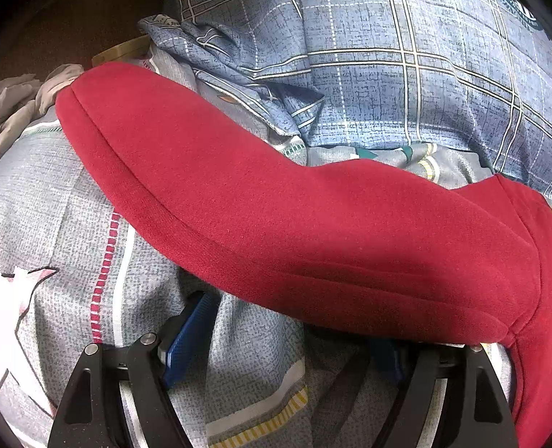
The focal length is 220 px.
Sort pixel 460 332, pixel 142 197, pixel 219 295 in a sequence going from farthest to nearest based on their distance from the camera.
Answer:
pixel 219 295
pixel 142 197
pixel 460 332

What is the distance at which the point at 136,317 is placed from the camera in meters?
0.072

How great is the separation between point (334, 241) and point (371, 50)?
0.218 m

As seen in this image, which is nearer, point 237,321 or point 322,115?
point 237,321

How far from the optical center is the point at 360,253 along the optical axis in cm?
8.1

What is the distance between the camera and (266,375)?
0.245 ft

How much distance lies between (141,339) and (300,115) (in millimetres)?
225

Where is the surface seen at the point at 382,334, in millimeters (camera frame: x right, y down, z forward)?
(39, 40, 68)

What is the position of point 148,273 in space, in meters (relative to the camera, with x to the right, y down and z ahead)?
(-0.054, 0.020, 0.081)

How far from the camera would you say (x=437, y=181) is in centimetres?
14.8

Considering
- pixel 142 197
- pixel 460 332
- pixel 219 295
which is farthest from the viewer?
pixel 219 295

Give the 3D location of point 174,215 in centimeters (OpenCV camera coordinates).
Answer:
(-3.8, -0.3, 7.9)

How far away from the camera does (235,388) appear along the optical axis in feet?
0.229

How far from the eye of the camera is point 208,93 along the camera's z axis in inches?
6.31

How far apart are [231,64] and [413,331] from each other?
0.240 meters

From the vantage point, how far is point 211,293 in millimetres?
98

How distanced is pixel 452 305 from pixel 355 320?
39 mm

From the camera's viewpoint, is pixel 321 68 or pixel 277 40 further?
pixel 321 68

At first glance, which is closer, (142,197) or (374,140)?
(142,197)

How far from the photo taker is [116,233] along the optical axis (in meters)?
0.082

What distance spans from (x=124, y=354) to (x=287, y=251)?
7.7 cm

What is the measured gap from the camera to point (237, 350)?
8.0 centimetres
